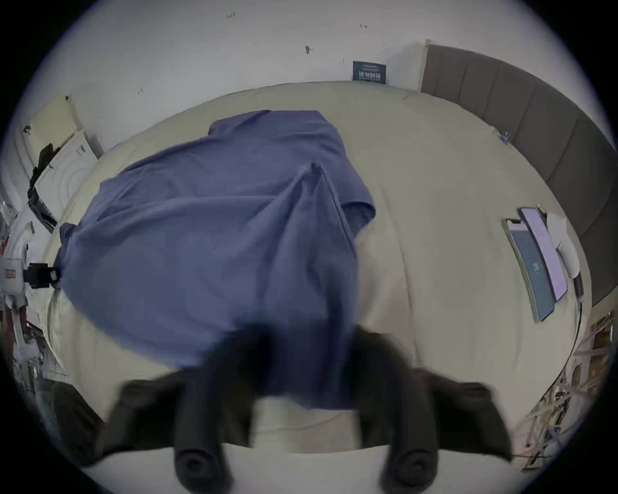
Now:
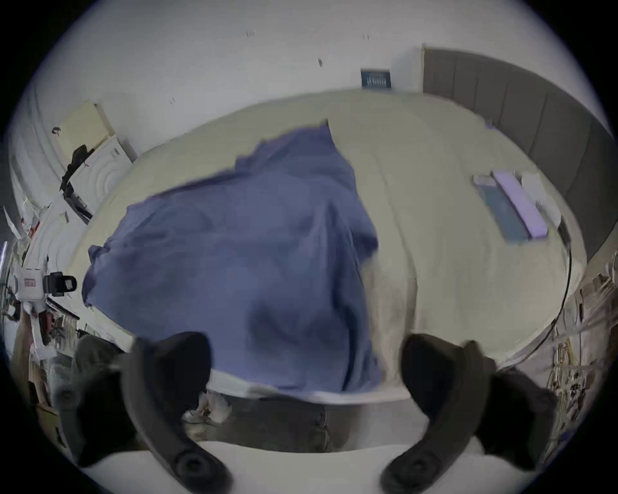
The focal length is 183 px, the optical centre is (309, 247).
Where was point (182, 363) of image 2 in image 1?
on the gripper
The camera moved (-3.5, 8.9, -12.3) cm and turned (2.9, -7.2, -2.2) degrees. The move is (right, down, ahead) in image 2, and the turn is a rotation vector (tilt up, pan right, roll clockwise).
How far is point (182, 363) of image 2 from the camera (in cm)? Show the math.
In image 1: it moves with the camera, so can't triangulate
Estimated depth ≈ 6.0 cm
